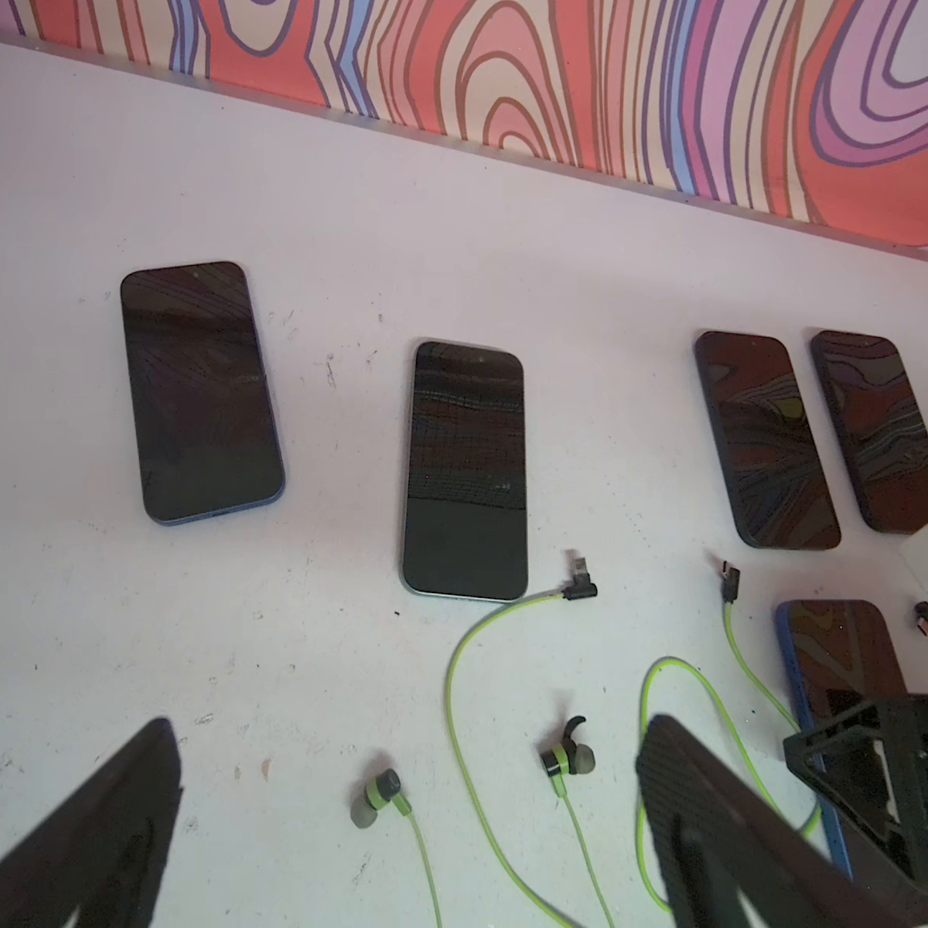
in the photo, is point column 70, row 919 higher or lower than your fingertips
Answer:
lower
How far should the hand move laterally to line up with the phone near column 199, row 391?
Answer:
left: 11.5 cm
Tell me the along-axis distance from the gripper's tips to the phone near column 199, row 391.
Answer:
21.2 cm
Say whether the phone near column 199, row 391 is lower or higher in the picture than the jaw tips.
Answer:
higher
